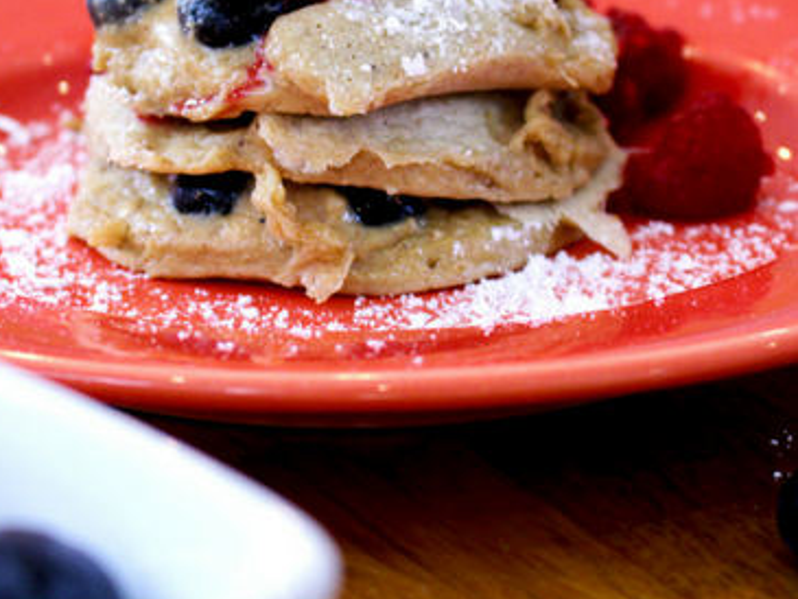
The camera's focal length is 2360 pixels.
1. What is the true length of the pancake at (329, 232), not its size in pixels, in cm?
7.7cm
